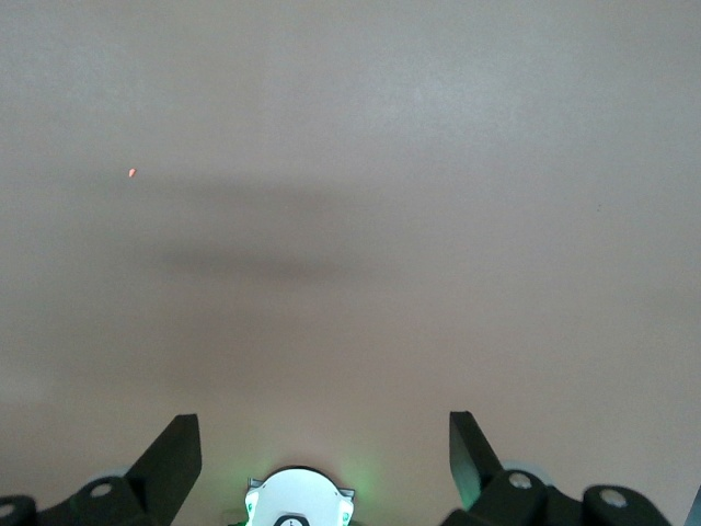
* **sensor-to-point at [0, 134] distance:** 57.5 centimetres
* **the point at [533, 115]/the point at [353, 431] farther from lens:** the point at [353, 431]
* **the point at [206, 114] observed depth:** 55.9 centimetres
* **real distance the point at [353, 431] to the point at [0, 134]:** 67.4 centimetres
